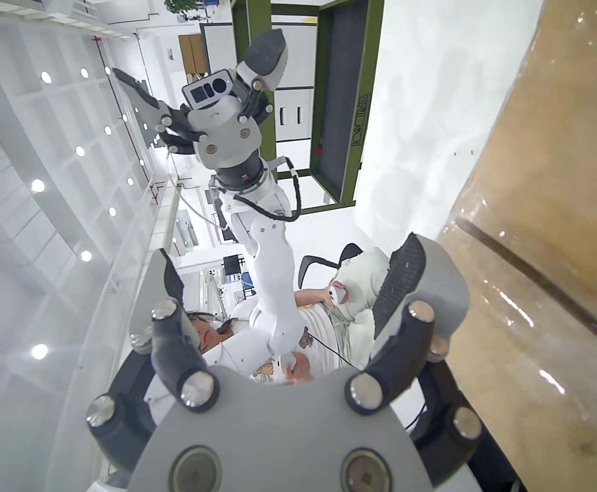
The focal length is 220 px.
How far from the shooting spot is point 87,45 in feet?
15.181

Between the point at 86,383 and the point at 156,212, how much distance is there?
417.2 centimetres

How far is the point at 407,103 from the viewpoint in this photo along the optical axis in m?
0.329

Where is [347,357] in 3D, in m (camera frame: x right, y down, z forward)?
(0.214, 0.433, 0.789)

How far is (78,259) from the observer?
4020mm

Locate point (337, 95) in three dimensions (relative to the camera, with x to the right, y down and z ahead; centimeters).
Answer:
(18.0, -52.3, 79.6)

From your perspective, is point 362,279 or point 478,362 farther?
point 362,279

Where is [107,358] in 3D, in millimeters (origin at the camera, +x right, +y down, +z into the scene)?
(-3280, 2214, 3888)

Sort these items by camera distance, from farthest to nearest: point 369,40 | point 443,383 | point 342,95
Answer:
point 342,95 > point 369,40 > point 443,383

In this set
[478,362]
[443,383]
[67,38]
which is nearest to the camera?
[443,383]

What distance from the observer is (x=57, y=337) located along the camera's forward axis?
3.345 m

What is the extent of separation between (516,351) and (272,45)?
286mm

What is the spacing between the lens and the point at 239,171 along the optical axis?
10.42 inches

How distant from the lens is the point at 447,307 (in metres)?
0.072

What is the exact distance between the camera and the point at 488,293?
120 mm

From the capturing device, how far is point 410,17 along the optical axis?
280mm

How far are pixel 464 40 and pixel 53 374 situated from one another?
16.888 ft

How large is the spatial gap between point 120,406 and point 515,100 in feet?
0.613

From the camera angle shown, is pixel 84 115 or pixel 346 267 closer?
pixel 346 267

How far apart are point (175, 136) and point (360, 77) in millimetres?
626

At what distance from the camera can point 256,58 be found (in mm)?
200

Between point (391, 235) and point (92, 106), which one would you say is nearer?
point (391, 235)

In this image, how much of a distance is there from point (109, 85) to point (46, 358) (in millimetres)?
6061
